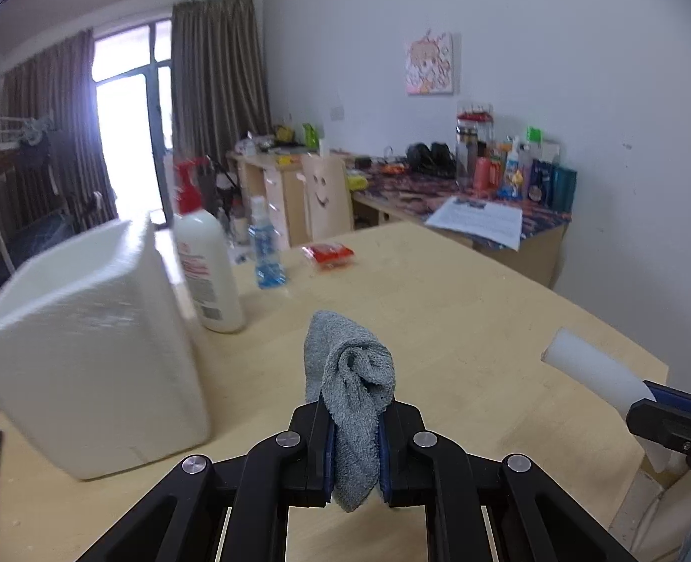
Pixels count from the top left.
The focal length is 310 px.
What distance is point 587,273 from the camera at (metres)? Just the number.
0.811
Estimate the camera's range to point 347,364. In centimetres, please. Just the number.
9.5
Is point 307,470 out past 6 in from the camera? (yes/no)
no
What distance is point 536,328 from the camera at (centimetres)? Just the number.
32.6
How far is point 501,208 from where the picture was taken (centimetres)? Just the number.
74.0
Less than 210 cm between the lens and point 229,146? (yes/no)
no
